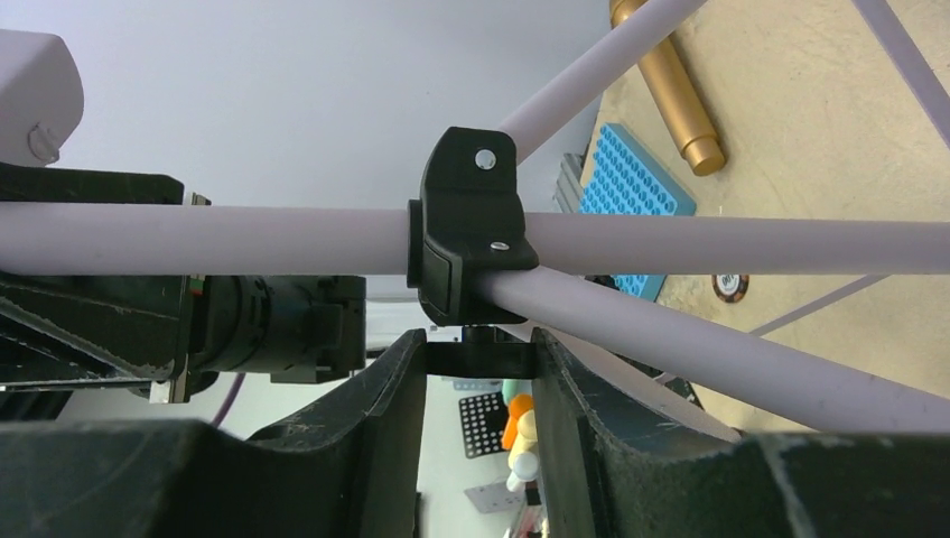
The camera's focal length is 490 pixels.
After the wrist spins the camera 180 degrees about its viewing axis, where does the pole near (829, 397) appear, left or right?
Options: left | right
left
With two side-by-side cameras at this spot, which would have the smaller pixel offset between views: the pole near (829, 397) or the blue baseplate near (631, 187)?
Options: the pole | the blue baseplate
the blue baseplate
